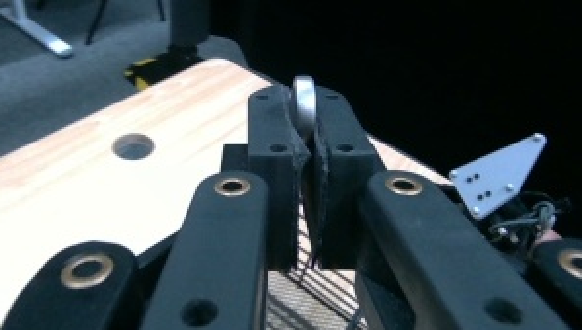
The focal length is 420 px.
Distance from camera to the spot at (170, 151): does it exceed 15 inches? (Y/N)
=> Y
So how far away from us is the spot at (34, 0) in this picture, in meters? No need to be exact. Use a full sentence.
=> The spot at (34, 0) appears at a camera distance of 1.99 meters.
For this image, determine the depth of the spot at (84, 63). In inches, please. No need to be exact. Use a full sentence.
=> The distance from the camera to the spot at (84, 63) is 66 inches.
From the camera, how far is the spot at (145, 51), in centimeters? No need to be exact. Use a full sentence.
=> Looking through the camera, the spot at (145, 51) is about 183 centimeters away.
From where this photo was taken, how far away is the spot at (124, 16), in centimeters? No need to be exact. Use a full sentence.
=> In this image, the depth of the spot at (124, 16) is roughly 203 centimeters.
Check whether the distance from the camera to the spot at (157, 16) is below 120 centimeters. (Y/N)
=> N
